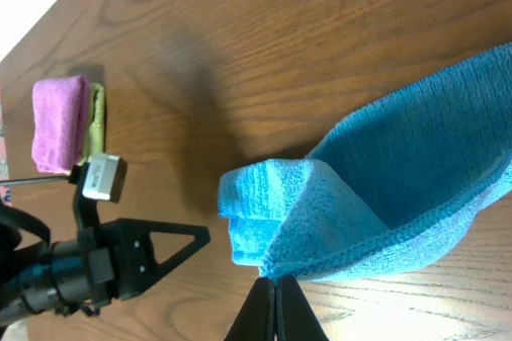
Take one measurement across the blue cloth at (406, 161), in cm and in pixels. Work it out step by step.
Actual size ≈ 12.5 cm
Endpoints: (376, 100), (449, 249)
Apparent size = √((449 - 376)² + (249 - 100)²) = 166 px
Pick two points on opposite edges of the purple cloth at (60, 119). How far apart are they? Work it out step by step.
Actual size ≈ 14.5 cm
Endpoints: (59, 172), (61, 78)
Apparent size = √((61 - 59)² + (172 - 78)²) = 94 px
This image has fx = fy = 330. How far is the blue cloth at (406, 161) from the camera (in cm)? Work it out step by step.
Depth = focal length · actual size / apparent size = 330 · 12.5 / 166 = 24.8 cm
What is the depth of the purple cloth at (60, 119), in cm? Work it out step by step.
Depth = focal length · actual size / apparent size = 330 · 14.5 / 94 = 50.9 cm
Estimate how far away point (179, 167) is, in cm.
42.6
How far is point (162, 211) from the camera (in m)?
0.454
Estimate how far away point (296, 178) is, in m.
0.277
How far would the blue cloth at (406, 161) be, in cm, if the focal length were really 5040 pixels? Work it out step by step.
Depth = focal length · actual size / apparent size = 5040 · 12.5 / 166 = 379.5 cm
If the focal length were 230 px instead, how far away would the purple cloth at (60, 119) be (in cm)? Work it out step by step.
Depth = focal length · actual size / apparent size = 230 · 14.5 / 94 = 35.5 cm
